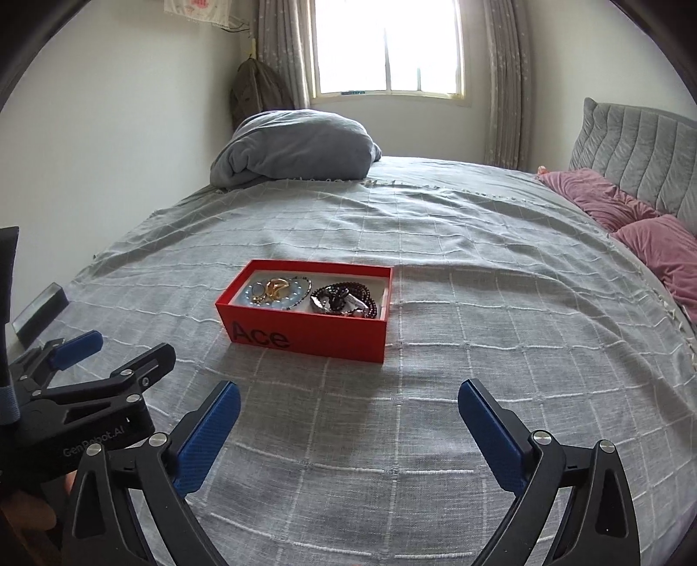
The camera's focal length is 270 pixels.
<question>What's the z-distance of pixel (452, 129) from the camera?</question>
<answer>1.90 meters</answer>
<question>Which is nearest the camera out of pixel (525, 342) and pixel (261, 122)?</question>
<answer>Pixel (525, 342)</answer>
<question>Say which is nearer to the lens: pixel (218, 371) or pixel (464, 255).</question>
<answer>Pixel (218, 371)</answer>
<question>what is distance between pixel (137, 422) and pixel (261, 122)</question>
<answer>1.19 meters</answer>
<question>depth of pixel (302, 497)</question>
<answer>0.16 meters</answer>
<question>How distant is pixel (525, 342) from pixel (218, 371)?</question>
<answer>0.35 meters</answer>
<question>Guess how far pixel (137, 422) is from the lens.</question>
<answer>0.08 meters</answer>
